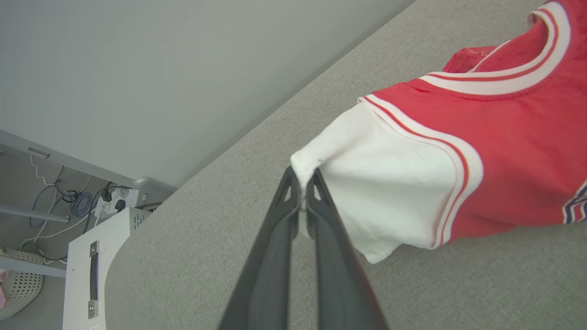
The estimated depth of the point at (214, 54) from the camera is 0.444 m.
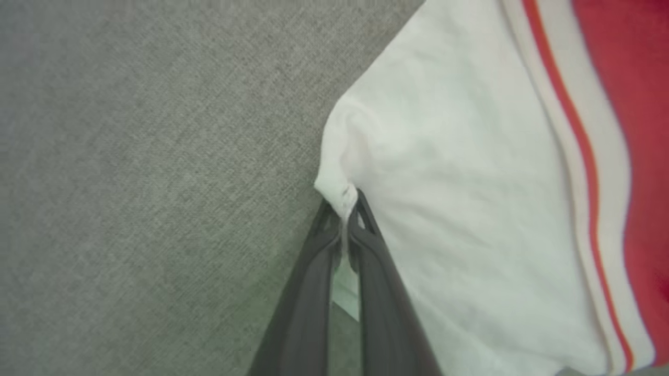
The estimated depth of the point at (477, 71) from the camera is 0.089 m.
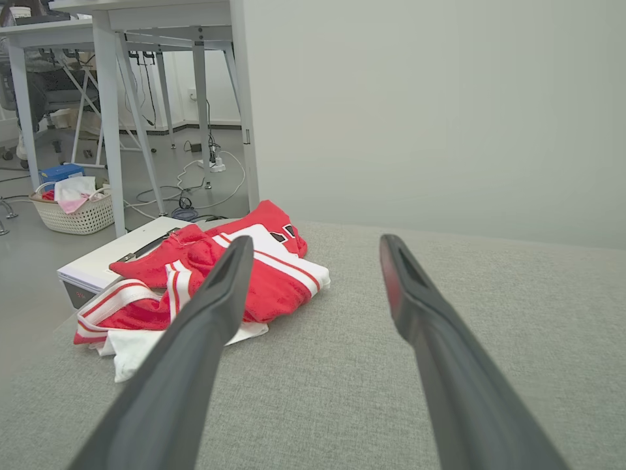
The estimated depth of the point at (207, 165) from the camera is 1.692 m.
